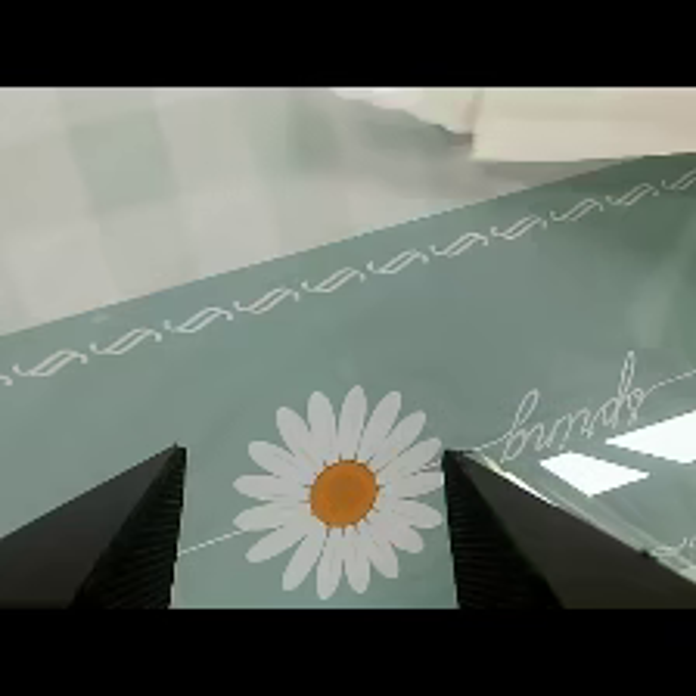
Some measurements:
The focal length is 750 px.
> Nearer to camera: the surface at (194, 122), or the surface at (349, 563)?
the surface at (194, 122)
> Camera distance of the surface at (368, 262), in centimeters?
36.5 cm
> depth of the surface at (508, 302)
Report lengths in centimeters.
39.3 cm
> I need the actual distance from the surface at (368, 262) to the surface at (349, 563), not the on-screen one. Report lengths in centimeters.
16.3 cm
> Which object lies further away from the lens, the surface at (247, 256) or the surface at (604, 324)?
the surface at (604, 324)
